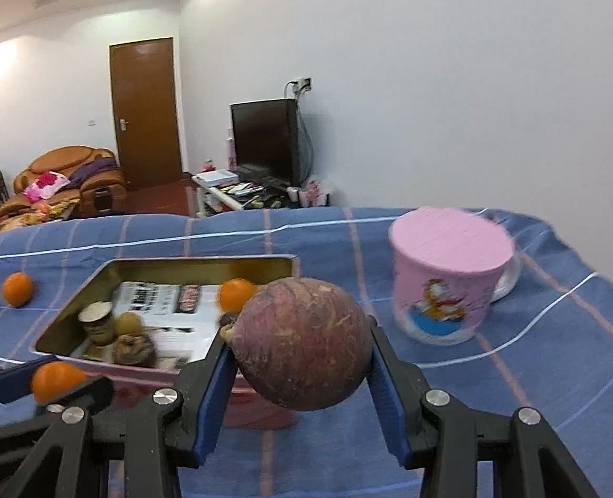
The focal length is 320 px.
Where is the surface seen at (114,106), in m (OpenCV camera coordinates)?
(-2.497, -1.876, 3.384)

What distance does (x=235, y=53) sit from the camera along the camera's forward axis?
2.15 metres

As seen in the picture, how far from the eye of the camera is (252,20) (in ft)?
5.94

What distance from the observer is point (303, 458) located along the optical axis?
158 millimetres

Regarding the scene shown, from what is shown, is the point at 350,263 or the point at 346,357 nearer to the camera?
the point at 346,357

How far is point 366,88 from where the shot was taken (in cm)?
120.7

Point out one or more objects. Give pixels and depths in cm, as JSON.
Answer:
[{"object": "round purple fruit", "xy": [302, 344], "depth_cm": 8.9}, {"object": "tin", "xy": [258, 407], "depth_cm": 17.0}]

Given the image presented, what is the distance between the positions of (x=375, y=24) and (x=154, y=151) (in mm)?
3743

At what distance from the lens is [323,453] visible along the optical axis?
0.530 ft

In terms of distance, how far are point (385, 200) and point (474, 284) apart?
3.696 ft

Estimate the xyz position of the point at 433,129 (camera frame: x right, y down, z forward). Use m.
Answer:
(0.440, -0.410, 1.000)

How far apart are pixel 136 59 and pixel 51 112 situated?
132.8cm

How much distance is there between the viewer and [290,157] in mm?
1560

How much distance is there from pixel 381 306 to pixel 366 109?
45.42 inches

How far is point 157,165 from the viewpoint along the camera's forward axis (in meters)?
4.02

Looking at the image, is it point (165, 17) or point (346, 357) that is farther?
point (165, 17)

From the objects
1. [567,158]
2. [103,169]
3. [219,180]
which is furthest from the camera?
[103,169]

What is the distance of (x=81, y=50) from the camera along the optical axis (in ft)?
9.19
